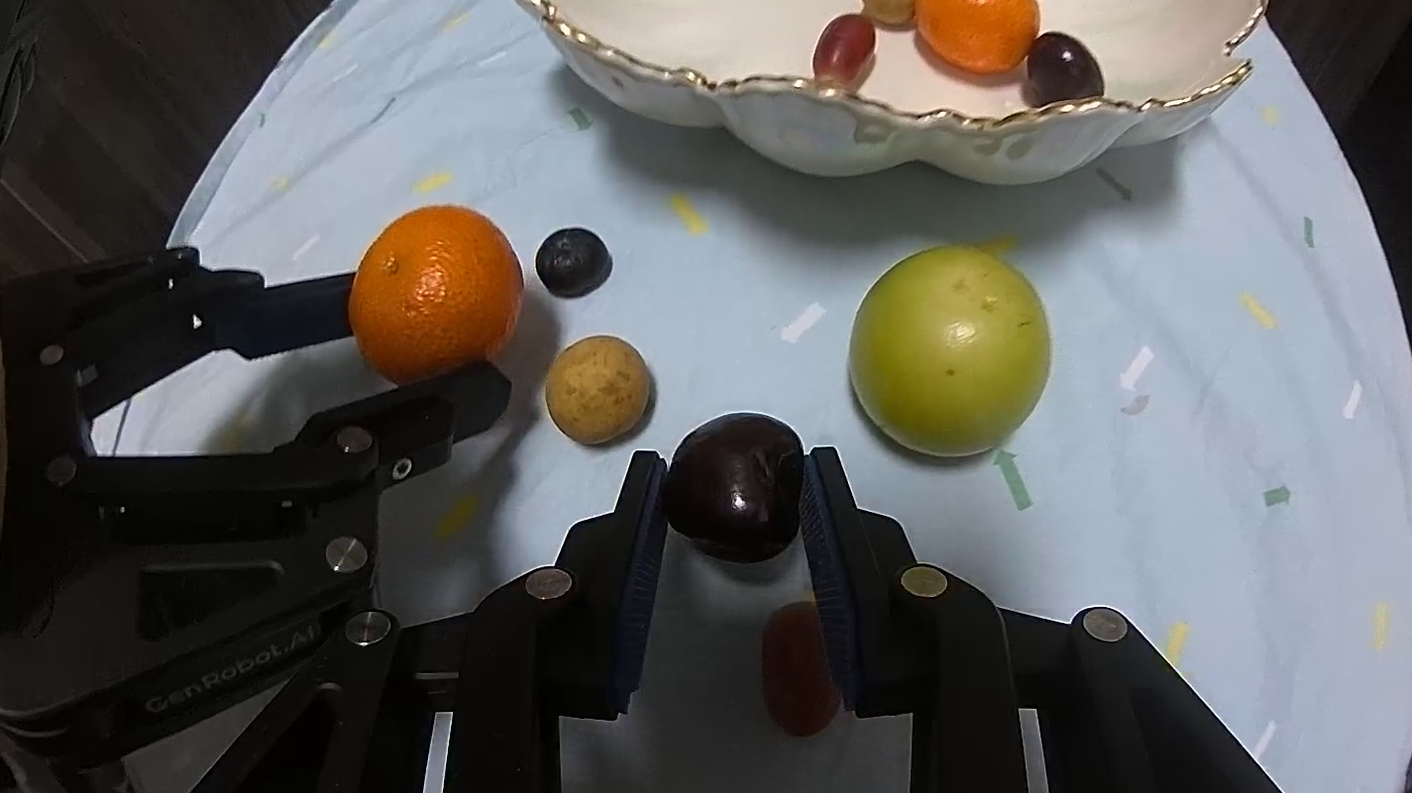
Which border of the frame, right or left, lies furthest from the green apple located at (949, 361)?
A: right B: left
B
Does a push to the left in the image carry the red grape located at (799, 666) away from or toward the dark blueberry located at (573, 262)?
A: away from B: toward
B
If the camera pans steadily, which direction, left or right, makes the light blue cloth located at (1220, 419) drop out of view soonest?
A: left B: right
A
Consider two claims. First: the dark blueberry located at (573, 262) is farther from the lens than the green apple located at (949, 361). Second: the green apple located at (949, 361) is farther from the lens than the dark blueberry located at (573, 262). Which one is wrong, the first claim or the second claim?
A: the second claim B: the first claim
A
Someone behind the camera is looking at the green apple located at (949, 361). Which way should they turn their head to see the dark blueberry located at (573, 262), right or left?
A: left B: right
A
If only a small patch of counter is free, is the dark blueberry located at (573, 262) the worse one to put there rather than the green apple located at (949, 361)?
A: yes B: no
B
